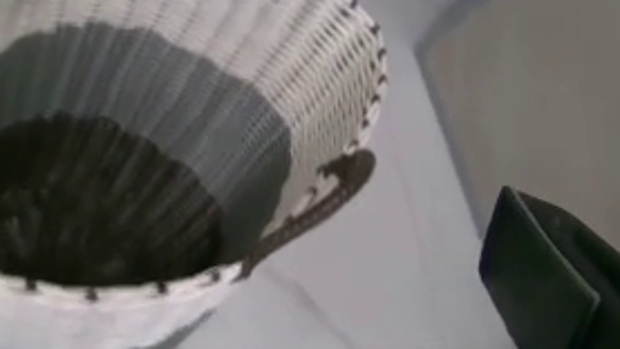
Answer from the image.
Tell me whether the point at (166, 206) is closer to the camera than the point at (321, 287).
Yes.
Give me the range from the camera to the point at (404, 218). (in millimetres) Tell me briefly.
Estimated at 1252 mm.
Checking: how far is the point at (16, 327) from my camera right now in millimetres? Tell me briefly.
The camera is 463 mm from the point at (16, 327).
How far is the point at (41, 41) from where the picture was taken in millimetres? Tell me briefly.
Somewhere near 700 mm.
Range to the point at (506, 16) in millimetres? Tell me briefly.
Maybe 1343 mm.
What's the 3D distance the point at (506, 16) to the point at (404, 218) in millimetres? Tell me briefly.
About 392 mm apart.
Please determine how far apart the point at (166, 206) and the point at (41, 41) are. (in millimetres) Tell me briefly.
Roughly 285 mm.
